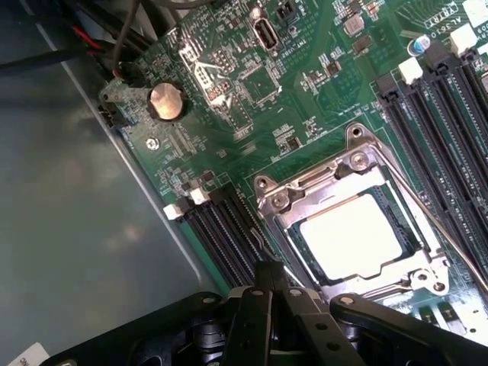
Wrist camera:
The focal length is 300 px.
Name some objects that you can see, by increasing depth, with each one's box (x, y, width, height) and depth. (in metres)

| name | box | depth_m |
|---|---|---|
| green motherboard | [100, 0, 388, 342] | 0.153 |
| silver computer processor | [254, 124, 195, 175] | 0.154 |

